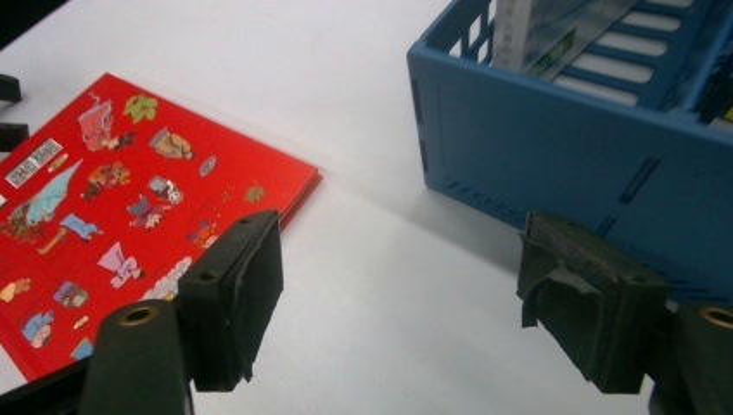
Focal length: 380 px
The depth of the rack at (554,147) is 12.8 centimeters.
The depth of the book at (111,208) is 24.0 centimeters.
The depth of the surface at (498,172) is 15.7 centimeters.
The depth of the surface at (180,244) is 21.6 centimeters.
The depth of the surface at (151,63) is 33.1 centimeters.
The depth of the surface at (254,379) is 17.6 centimeters.
